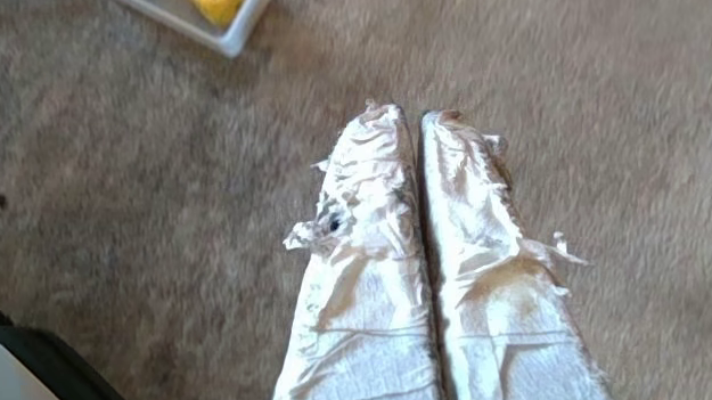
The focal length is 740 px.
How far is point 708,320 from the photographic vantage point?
68.5cm

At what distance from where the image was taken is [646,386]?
67.6 cm

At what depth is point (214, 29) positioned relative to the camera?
2.379 feet

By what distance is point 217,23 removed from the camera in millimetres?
710

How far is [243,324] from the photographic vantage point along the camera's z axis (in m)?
0.689

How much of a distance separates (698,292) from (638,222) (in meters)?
0.084

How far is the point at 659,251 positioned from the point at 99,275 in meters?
0.529

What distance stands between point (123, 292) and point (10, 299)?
0.108 m

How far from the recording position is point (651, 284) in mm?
689

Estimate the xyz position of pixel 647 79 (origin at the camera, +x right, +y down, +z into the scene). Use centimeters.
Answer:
(28.4, -11.8, 71.7)

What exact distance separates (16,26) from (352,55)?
34.1 cm

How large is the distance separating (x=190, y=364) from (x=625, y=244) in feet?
1.385

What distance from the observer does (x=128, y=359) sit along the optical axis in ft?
2.250

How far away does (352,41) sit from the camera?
0.727m

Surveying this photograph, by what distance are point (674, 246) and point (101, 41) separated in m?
0.592

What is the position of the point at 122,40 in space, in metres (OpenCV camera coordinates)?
(-0.235, -0.160, 0.729)

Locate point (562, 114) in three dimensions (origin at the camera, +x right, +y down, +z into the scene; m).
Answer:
(0.199, -0.083, 0.712)

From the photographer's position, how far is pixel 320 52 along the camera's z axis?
28.56 inches
